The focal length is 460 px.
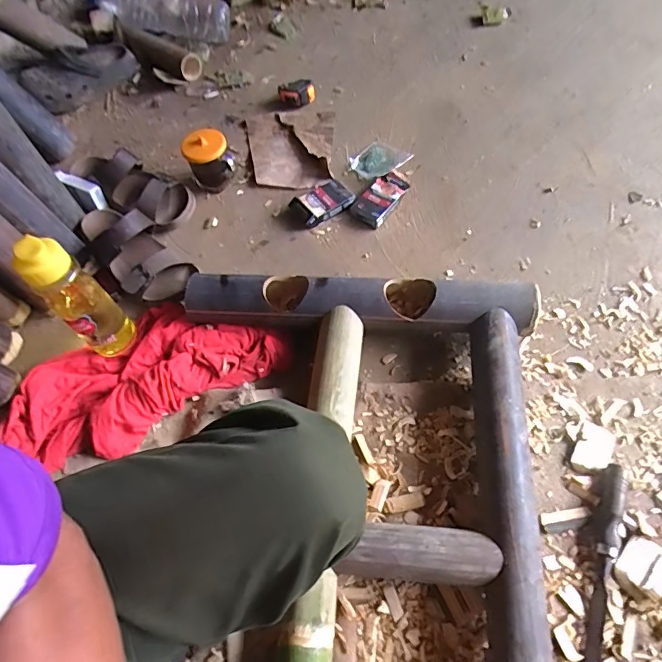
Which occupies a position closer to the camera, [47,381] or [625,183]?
[47,381]

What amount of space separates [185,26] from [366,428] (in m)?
0.993

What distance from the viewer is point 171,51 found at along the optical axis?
1021 millimetres

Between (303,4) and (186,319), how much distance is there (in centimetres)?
88.2

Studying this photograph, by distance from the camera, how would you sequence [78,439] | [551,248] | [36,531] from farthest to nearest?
[551,248] > [78,439] > [36,531]

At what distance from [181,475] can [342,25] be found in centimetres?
113.3

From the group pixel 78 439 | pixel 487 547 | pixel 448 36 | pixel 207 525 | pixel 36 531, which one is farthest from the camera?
pixel 448 36

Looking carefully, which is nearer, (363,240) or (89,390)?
(89,390)

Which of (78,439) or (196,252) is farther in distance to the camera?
(196,252)

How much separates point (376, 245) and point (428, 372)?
0.247 metres

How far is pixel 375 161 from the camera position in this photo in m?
0.858

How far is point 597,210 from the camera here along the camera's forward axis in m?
0.787

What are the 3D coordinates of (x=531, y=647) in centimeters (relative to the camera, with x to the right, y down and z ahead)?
(19.1, 30.1, 43.9)

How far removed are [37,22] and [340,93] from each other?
594mm

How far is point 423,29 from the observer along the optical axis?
105.2 centimetres

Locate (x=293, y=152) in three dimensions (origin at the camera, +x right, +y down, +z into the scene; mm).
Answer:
(-73, -342, 887)

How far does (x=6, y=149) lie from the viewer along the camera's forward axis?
0.680m

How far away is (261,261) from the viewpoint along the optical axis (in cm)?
78.0

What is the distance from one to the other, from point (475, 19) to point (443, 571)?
114.3 cm

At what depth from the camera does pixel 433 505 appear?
0.569 m

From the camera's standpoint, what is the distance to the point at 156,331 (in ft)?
2.285

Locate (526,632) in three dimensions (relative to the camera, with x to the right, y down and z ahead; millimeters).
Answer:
(188, 291, 445)

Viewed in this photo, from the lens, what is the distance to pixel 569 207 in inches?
31.33
